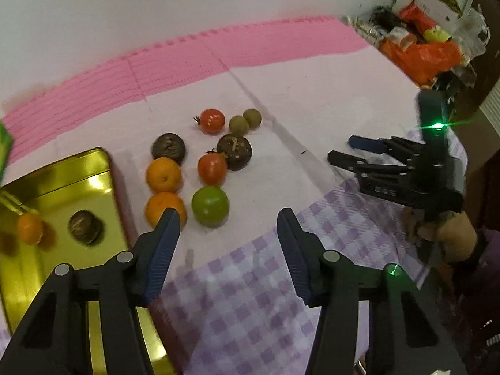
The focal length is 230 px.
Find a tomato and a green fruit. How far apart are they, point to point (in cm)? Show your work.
Tomato: at (211, 120), depth ≈ 26.9 cm
Green fruit: at (209, 204), depth ≈ 20.2 cm
Gap across the image ≈ 8.7 cm
Depth gap = 26.9 - 20.2 = 6.7 cm
Distance = √(gap across the image² + depth gap²) = √(8.7² + 6.7²) = 11.0 cm
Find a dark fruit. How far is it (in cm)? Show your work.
Location: (236, 148)
Edge pixels: (225, 135), (245, 165)
Apparent size = √((245 - 225)² + (165 - 135)²) = 36 px
True size ≈ 4.0 cm
Depth = focal length · true size / apparent size = 230 · 4.0 / 36 = 25.6 cm
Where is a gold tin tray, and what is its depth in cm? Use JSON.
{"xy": [71, 184], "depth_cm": 22.5}
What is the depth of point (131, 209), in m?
0.221
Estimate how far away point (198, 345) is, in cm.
14.8
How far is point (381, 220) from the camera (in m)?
0.226
